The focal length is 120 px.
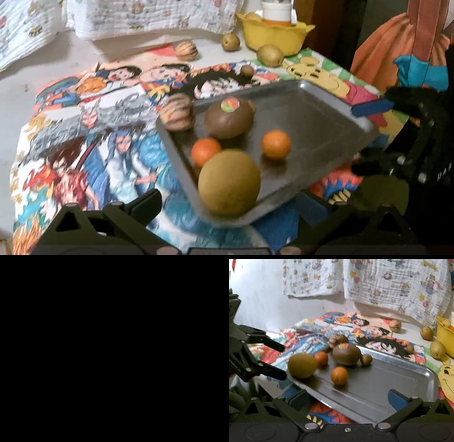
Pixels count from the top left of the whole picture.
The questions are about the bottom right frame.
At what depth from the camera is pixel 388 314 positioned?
0.517 meters

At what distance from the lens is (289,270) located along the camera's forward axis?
2.149ft

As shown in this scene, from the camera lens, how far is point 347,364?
281 mm

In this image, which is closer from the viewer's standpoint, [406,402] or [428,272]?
[406,402]

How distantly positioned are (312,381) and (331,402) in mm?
84

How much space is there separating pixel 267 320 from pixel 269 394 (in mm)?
1141

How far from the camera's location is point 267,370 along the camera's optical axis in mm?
161

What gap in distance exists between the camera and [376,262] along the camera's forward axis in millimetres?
414

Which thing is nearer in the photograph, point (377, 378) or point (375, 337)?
point (377, 378)

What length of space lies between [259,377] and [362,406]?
0.252m

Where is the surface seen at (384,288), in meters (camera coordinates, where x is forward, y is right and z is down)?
(0.459, 0.177, -0.266)

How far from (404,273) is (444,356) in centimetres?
35.3

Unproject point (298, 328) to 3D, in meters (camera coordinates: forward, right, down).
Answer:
(0.475, -0.173, -0.089)

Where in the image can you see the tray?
(428, 377)

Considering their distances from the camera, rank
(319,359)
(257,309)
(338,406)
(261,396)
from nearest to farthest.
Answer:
(338,406)
(261,396)
(319,359)
(257,309)

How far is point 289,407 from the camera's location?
2.77 inches

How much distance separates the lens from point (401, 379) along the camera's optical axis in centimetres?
24.1

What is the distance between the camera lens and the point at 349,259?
423 millimetres
